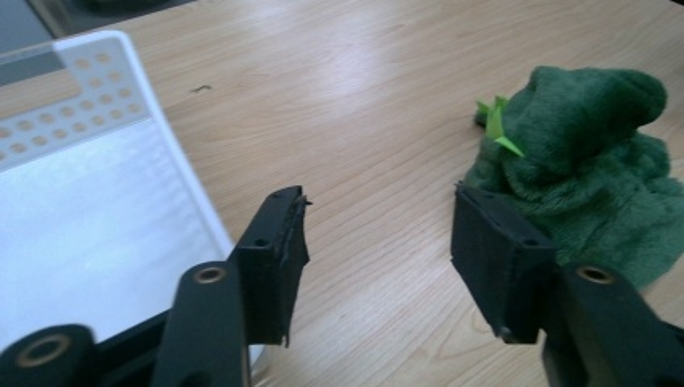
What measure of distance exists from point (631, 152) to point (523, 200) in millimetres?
65

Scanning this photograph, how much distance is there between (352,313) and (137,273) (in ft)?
0.455

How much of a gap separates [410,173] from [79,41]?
25.5 cm

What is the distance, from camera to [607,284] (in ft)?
0.202

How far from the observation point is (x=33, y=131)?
0.261 m

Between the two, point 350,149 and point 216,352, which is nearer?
point 216,352

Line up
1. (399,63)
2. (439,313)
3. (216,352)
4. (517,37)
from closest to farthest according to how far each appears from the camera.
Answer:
(216,352) < (439,313) < (399,63) < (517,37)

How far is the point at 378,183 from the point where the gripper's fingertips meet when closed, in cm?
15.4

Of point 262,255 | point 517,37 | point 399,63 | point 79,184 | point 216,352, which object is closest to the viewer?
point 216,352

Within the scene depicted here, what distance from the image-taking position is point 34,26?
0.959 meters

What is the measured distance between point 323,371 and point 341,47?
311 millimetres

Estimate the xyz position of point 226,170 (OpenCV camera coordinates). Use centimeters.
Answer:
(-9.1, -1.9, 27.4)

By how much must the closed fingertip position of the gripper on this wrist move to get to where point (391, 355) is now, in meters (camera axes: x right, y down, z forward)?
(0.018, 0.083, 0.082)

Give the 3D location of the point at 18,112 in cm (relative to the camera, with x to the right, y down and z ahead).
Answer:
(-23.2, -5.9, 24.9)

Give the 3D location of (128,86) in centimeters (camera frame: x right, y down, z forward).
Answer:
(-16.9, -8.5, 27.4)

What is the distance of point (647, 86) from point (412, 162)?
0.145 metres

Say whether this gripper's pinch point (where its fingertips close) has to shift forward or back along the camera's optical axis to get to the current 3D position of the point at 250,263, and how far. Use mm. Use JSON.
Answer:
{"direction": "back", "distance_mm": 41}

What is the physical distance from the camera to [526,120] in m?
0.194

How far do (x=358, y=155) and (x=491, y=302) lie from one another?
21.1cm

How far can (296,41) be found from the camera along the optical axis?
1.241ft

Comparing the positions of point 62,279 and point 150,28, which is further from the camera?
point 150,28

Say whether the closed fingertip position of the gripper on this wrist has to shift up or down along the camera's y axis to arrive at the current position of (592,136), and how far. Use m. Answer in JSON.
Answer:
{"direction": "up", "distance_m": 0.037}

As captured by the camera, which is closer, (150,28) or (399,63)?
(399,63)

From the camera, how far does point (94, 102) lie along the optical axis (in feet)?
0.886

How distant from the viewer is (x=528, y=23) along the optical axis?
1.311ft

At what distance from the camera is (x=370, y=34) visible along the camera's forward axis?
0.386 metres

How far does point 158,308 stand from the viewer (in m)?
0.210
